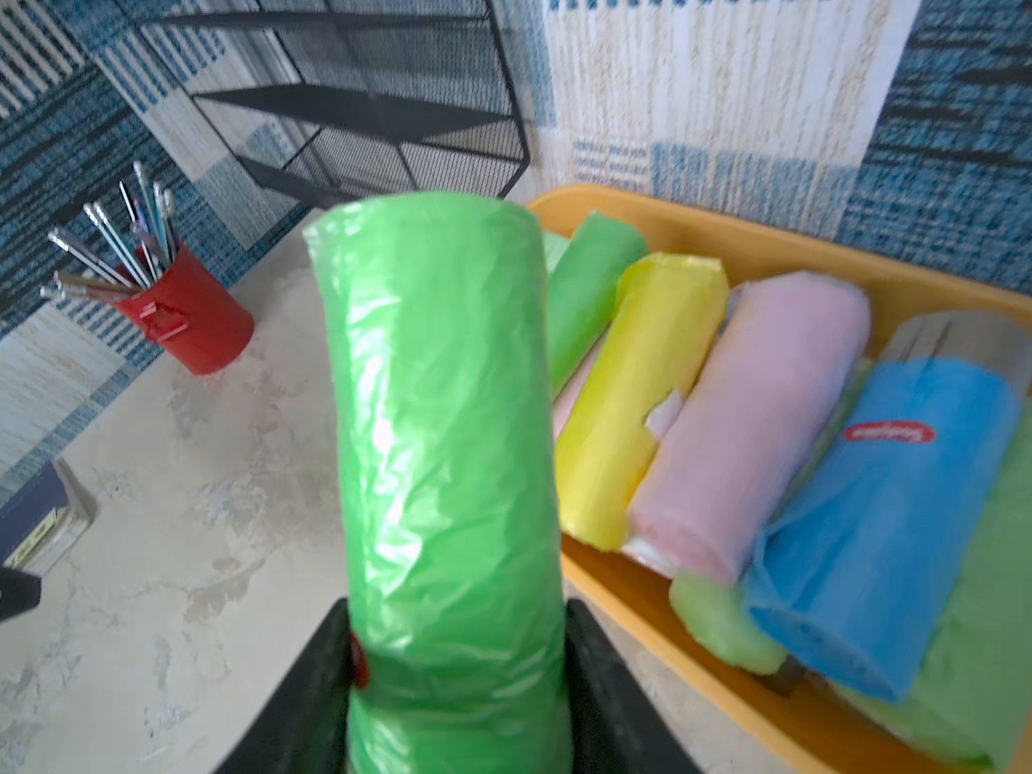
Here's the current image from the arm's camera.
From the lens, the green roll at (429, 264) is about 73 mm away.
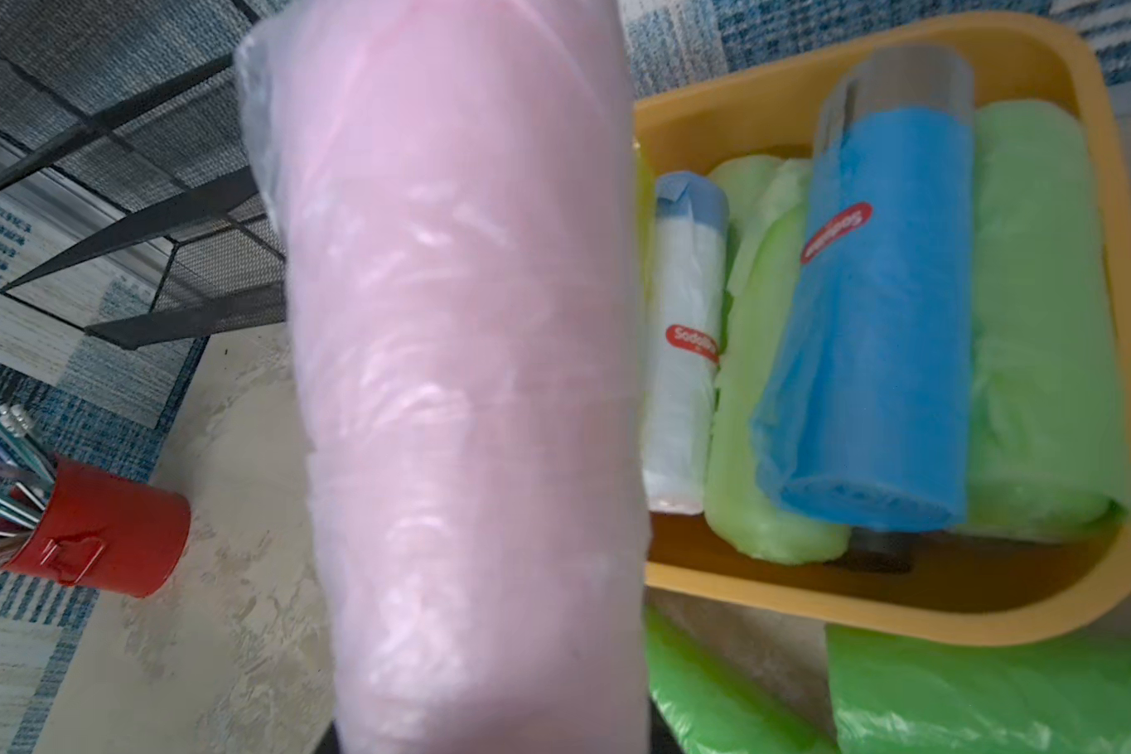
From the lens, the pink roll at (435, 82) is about 57 mm away.
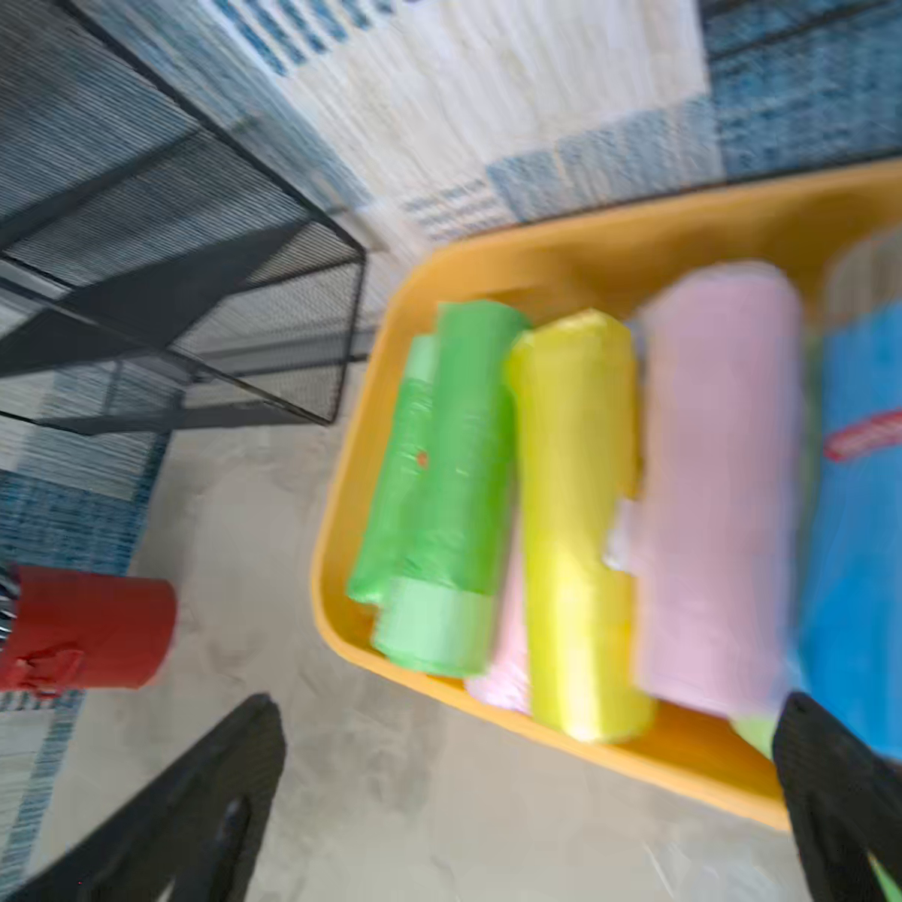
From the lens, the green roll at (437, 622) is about 201 mm away.
